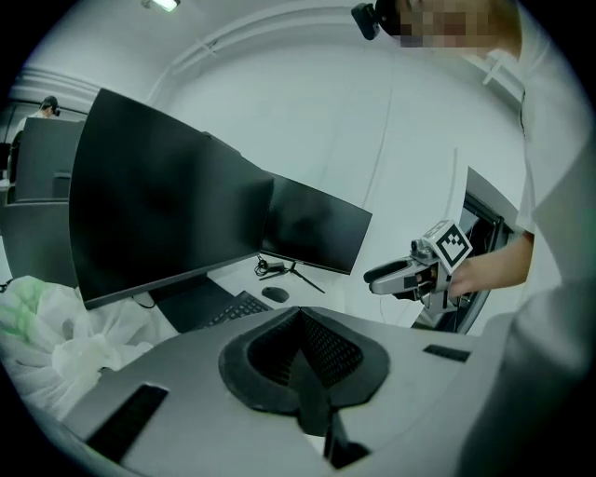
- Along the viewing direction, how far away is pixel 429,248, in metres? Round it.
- 0.19 metres
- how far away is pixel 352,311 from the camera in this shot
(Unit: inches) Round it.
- 31 inches
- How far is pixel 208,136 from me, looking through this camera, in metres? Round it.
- 0.22 metres
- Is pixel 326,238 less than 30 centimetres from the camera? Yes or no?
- no
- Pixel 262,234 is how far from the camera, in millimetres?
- 553 millimetres
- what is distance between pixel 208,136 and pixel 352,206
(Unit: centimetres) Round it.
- 64 centimetres
